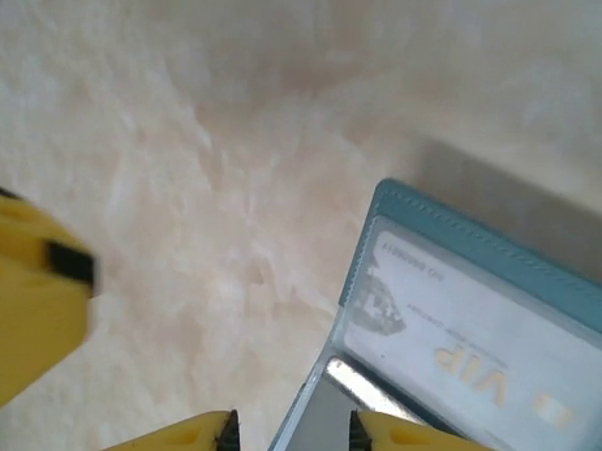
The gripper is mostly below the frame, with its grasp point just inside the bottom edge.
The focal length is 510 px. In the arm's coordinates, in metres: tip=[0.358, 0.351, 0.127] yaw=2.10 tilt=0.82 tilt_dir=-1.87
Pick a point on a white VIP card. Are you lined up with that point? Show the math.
White VIP card: at (524, 379)
Where the gripper would land, going straight down: (465, 375)
Gap right in the image ≈ 0.019 m
Gap up in the image ≈ 0.001 m
Image right, in the arm's axes = (cos(yaw), sin(yaw)) = (cos(2.10), sin(2.10)) = (-0.505, 0.863)
Image up, in the arm's axes = (-sin(yaw), cos(yaw)) = (-0.863, -0.505)
Move = gap right · image right + gap up · image up = 0.019 · (-0.505, 0.863) + 0.001 · (-0.863, -0.505) = (-0.010, 0.016) m
Goal = tip + move = (0.358, 0.351) + (-0.010, 0.016) = (0.348, 0.367) m
Distance to move = √((-0.010)² + 0.016²) = 0.019 m
Lined up (within 0.02 m)? 0.019 < 0.02, so yes
